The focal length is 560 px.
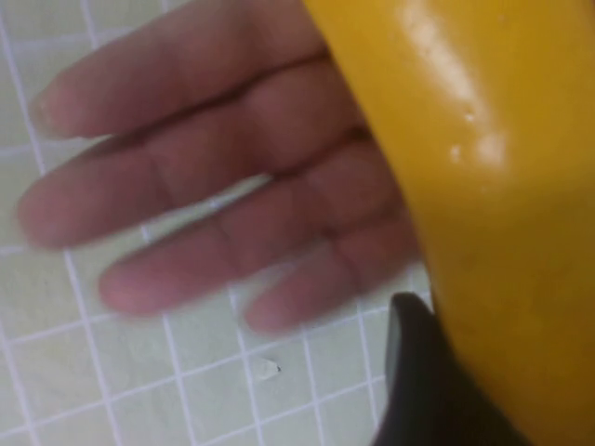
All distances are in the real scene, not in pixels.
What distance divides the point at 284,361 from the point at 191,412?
0.202 ft

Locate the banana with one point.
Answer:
[493, 139]

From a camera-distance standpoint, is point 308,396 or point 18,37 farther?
point 308,396

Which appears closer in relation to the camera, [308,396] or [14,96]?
[14,96]

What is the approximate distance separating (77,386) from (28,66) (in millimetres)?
159

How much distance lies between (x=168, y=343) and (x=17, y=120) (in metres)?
0.137

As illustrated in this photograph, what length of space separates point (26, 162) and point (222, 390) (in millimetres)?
164

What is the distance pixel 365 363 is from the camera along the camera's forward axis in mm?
379

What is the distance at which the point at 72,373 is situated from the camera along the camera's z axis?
0.292 m

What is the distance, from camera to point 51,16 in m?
0.262

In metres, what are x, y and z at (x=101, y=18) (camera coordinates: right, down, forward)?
(-0.093, -0.104, 0.272)

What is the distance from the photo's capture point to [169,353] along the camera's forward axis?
0.314 meters

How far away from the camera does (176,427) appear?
0.321 m

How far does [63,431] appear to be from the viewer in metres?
0.293

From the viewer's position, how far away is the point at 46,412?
0.944ft

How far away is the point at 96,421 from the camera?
0.300 m

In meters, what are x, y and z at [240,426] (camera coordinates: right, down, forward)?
(-0.033, 0.115, 0.339)
